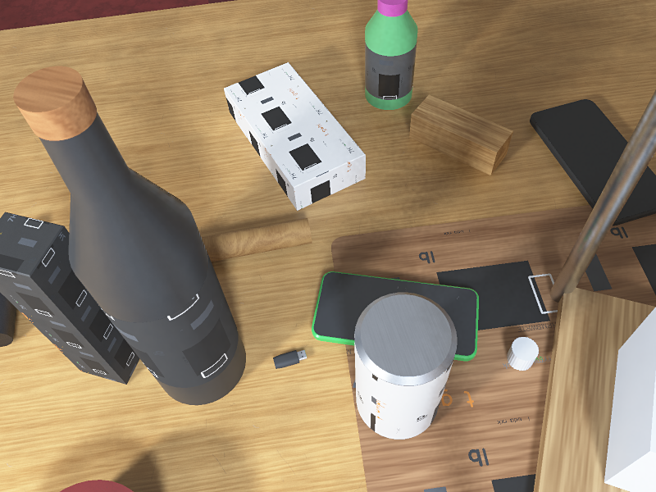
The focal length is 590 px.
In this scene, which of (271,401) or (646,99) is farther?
(646,99)

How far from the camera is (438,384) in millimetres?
380

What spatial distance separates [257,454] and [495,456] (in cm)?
18.3

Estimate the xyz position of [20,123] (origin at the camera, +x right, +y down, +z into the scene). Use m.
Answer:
(-0.357, -0.143, 0.688)

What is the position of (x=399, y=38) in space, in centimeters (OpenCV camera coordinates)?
(7.2, -20.9, 59.7)

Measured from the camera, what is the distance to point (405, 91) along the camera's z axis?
2.150 feet

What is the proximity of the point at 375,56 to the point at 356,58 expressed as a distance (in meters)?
0.112

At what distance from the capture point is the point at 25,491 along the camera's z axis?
0.455 meters

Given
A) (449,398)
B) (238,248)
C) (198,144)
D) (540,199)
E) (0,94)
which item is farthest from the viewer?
(0,94)

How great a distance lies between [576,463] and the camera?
0.429 m

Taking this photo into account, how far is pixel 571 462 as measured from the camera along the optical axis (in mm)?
430

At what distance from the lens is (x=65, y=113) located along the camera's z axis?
10.07 inches

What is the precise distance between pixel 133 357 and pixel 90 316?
0.087m

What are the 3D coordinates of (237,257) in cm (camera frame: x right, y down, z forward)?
(-8.5, 1.0, 55.8)

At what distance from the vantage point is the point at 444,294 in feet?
1.715

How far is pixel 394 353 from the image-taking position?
372 mm

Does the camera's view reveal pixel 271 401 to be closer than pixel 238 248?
Yes

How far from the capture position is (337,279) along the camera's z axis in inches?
21.15

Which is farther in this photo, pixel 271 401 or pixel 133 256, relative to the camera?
pixel 271 401

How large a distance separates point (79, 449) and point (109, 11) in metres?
1.979

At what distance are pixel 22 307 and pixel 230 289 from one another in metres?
0.185

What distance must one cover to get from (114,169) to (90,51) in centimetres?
54.5

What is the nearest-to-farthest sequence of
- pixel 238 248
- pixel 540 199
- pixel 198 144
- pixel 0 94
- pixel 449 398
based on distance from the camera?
pixel 449 398 < pixel 238 248 < pixel 540 199 < pixel 198 144 < pixel 0 94
